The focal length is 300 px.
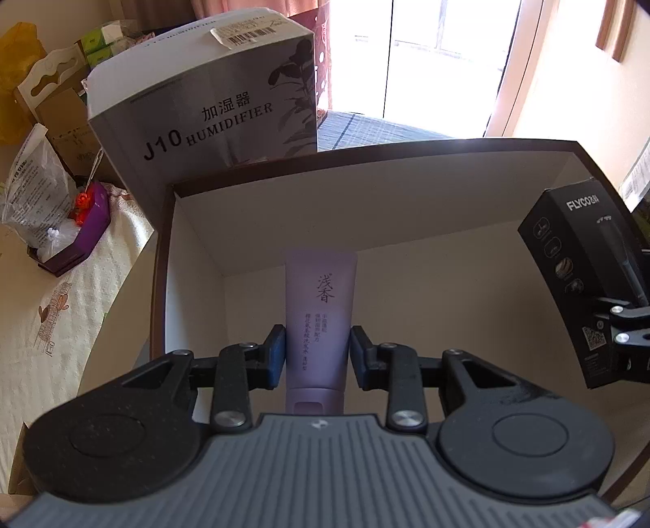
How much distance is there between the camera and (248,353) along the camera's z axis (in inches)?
4.06

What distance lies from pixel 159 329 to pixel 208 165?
102 millimetres

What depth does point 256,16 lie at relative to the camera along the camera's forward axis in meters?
0.151

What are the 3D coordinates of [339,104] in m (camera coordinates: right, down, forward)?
(0.100, -0.777, 1.389)

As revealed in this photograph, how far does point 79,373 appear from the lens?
0.465m

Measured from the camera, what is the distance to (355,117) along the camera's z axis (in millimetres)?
393

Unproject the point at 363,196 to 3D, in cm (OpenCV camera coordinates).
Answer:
(3.1, -4.3, 20.9)

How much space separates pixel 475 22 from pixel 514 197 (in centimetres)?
125.1

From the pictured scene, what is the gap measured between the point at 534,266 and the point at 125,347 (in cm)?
40.8

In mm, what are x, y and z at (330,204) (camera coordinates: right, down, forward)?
(8, -38, 208)

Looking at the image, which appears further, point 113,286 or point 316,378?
point 113,286

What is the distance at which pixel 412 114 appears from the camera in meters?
1.390

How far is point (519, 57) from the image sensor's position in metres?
0.893

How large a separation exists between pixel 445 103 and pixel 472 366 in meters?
1.556

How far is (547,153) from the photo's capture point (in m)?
0.196

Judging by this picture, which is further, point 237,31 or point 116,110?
point 237,31

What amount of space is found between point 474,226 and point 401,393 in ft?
0.831

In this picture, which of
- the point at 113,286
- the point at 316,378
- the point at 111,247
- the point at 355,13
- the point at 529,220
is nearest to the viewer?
the point at 316,378

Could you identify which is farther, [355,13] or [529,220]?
[355,13]

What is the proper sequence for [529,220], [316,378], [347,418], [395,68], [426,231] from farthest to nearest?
[395,68]
[426,231]
[529,220]
[316,378]
[347,418]

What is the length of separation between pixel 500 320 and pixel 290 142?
0.228m

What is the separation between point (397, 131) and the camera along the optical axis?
1.231 feet

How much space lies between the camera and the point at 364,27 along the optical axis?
3.373 ft
